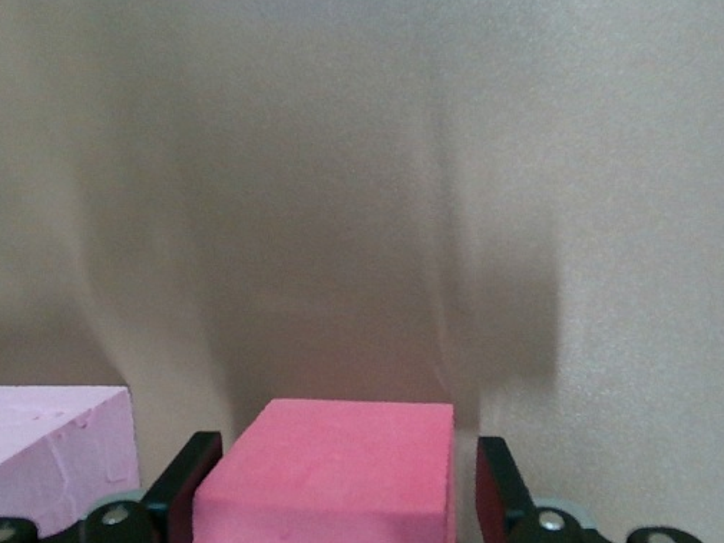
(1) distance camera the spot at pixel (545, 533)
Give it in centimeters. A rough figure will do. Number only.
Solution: 11
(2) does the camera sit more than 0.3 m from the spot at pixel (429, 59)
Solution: No
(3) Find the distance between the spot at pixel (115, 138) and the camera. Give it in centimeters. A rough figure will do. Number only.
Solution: 18
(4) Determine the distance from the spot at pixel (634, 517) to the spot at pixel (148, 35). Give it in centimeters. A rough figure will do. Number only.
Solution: 21
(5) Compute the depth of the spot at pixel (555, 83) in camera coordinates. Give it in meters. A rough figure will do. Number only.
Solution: 0.15
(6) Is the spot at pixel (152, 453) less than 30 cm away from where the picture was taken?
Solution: Yes
